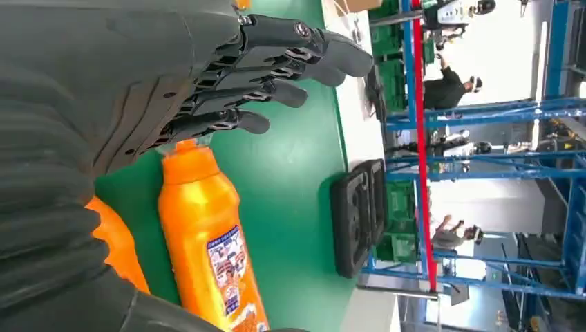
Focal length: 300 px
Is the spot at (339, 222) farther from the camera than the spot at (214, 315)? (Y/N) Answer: Y
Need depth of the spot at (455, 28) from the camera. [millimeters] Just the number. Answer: 3232
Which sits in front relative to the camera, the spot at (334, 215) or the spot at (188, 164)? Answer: spot at (188, 164)
